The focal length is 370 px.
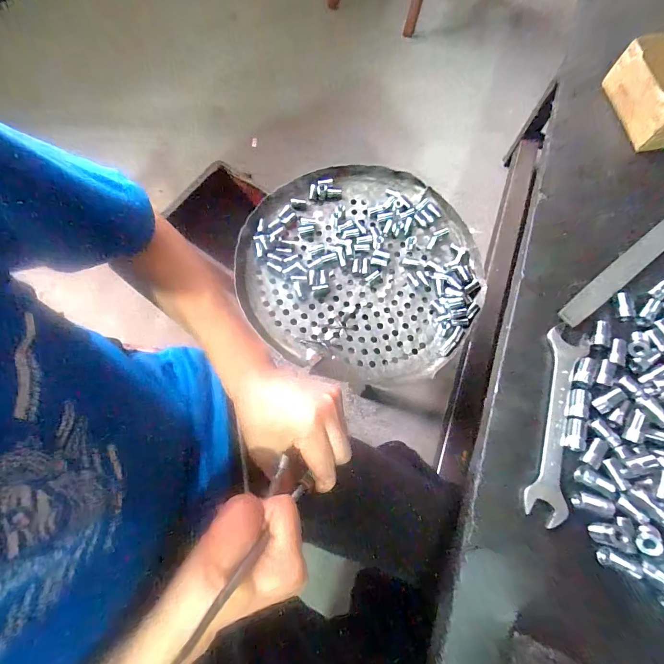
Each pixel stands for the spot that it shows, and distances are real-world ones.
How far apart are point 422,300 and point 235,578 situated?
0.490 metres

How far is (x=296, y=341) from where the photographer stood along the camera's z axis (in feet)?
1.803

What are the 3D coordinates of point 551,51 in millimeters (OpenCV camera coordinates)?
(635, -815, 1078)

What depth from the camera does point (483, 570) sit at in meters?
0.295

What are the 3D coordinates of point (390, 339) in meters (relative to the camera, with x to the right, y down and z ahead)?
(0.092, 0.012, 0.585)

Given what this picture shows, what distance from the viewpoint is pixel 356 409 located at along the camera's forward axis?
92.5cm

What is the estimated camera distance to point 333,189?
663mm

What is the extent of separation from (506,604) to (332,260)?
19.34 inches

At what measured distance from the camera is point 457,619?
0.953 ft

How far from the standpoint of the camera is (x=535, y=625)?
27.9 cm

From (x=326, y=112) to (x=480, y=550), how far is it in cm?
162.5

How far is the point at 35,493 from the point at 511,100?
147.5 centimetres

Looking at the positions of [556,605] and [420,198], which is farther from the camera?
[420,198]

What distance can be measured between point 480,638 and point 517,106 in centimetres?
137.0

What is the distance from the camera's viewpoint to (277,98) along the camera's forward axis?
4.570ft

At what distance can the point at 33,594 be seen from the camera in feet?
0.672

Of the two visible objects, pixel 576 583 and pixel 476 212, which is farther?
pixel 476 212

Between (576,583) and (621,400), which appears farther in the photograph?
(621,400)

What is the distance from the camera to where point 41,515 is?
209 millimetres

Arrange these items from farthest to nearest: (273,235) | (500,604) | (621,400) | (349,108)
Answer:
1. (349,108)
2. (273,235)
3. (621,400)
4. (500,604)

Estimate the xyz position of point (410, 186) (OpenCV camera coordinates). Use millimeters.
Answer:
(140, -258, 661)

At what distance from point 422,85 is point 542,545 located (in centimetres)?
152.1

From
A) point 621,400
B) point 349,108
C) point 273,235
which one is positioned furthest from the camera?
point 349,108
